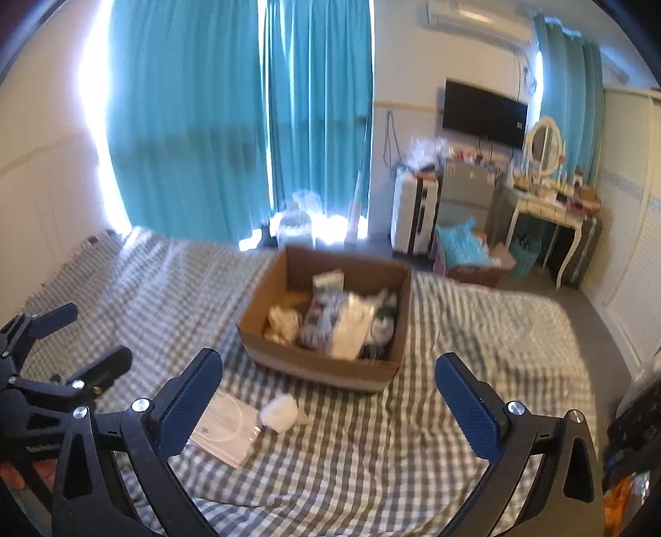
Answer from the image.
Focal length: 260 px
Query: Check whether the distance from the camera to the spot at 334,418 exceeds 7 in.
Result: yes
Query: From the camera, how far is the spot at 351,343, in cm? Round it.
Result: 30 cm.
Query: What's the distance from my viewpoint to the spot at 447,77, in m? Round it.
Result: Around 1.37 m.
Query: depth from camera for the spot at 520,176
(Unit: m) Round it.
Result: Depth: 1.46 m.
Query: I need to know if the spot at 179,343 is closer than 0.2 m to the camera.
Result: no
